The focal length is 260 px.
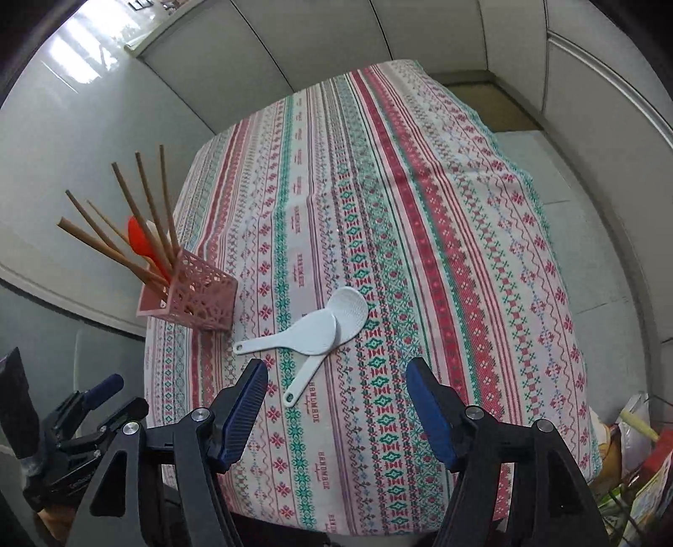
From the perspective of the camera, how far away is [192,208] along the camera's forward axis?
1.472 feet

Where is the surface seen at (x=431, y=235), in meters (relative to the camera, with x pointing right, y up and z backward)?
(0.096, 0.062, -0.250)

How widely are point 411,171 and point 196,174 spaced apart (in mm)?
501

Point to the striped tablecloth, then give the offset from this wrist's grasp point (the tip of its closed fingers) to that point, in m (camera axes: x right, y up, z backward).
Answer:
(421,253), offset (0.082, 0.080, -0.120)

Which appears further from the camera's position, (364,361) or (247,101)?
(247,101)

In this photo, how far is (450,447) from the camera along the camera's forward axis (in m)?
0.07

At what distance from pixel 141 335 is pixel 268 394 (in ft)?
1.19

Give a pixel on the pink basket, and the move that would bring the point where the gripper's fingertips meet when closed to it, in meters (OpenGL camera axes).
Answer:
(194, 299), offset (-0.158, 0.033, -0.122)

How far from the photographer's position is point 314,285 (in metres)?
0.28

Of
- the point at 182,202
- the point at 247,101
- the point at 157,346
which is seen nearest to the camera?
the point at 157,346

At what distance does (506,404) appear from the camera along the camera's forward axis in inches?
7.04

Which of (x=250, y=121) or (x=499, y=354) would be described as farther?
(x=250, y=121)

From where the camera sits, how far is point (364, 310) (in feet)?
0.81

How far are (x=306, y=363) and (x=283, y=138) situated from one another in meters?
0.40

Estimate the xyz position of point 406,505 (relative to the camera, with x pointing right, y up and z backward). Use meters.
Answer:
(0.064, -0.195, -0.178)

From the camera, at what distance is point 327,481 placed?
209 millimetres

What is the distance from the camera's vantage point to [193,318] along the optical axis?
24.9cm

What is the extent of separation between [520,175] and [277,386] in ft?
1.20

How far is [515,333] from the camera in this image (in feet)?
0.64
